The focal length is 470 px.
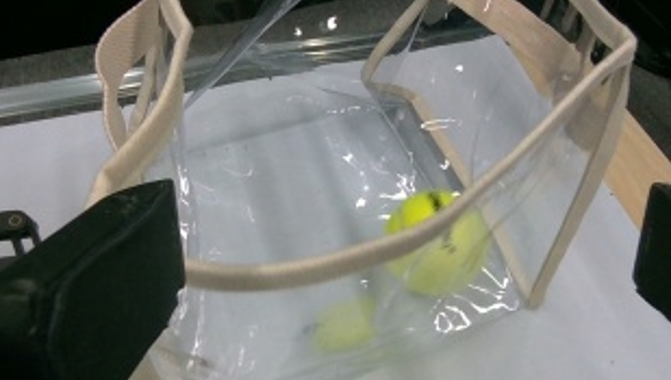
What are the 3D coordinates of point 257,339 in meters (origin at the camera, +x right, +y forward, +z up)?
(-0.050, 0.315, -0.097)

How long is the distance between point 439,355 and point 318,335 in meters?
0.081

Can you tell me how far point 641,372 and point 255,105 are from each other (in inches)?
13.97

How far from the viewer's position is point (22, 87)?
1196mm

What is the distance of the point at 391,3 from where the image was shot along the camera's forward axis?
35.8cm

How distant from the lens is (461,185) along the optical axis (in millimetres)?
381

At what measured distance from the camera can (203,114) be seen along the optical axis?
1.329 feet

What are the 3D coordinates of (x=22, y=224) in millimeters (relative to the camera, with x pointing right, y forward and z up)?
(-147, 233, -16)

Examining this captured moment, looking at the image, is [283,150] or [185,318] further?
[283,150]

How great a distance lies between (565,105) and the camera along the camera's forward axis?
15.7 centimetres

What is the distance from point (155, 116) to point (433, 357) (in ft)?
0.802

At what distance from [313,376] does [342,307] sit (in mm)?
48

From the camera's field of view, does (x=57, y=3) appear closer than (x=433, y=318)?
No

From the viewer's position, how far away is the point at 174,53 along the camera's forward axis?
0.164 metres

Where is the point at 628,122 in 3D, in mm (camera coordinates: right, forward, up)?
(293, 447, 67)

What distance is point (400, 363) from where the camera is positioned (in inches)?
12.18

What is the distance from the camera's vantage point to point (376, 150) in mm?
396

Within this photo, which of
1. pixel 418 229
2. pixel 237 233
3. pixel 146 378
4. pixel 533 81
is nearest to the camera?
pixel 418 229

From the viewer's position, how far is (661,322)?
32.6 cm

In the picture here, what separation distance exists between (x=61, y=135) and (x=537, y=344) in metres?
0.392

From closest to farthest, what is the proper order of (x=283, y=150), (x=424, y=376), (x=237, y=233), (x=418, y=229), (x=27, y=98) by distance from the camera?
1. (x=418, y=229)
2. (x=424, y=376)
3. (x=237, y=233)
4. (x=283, y=150)
5. (x=27, y=98)

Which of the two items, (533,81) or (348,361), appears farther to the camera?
(533,81)

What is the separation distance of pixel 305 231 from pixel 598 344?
221mm
